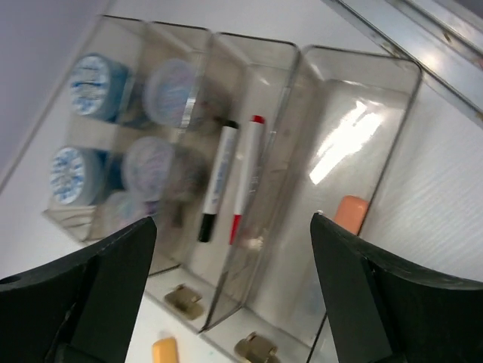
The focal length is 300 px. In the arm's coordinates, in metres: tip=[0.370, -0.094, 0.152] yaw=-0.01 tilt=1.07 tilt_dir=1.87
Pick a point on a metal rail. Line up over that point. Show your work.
Metal rail: pixel (423, 45)
Where the gripper would land: (309, 220)
Offset right in the image ≈ 0.094 m
Offset up in the image ≈ 0.132 m
Image right, in the arm's axes = (cos(yaw), sin(yaw)) = (cos(-0.01), sin(-0.01)) = (1.000, -0.010)
Image up, in the arm's axes = (-sin(yaw), cos(yaw)) = (0.010, 1.000)
Move = offset right × image right + offset up × image up = 0.094 × (1.000, -0.010) + 0.132 × (0.010, 1.000) = (0.095, 0.131) m
Goal = tip + move = (0.370, -0.094) + (0.095, 0.131) = (0.465, 0.037) m
Length of the move = √(0.095² + 0.131²) = 0.162 m
Lined up to begin with (within 0.02 m)? 0.162 ≥ 0.02, so no
